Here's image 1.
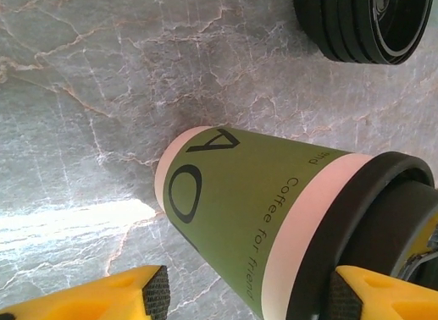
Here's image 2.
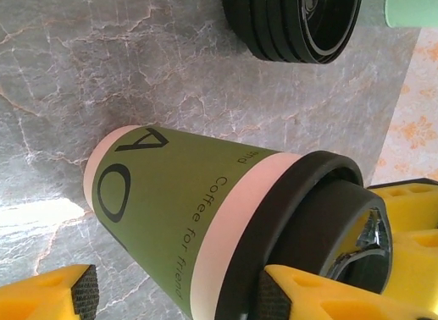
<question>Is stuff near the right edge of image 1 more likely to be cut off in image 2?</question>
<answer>No</answer>
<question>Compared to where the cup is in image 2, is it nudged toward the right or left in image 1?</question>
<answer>Right</answer>
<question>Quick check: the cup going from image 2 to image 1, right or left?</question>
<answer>Right</answer>
